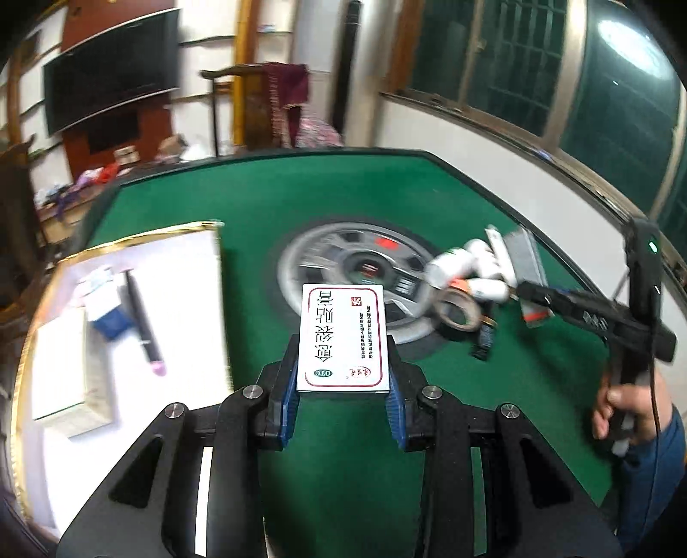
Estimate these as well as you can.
Input: Would a 1 centimeter slot accommodate the small white cardboard medicine box located at (342,349) widthwise? Yes or no?
Output: No.
Input: Give me the depth of the small white cardboard medicine box located at (342,349). A rough figure will do.
Output: Roughly 9 centimeters.
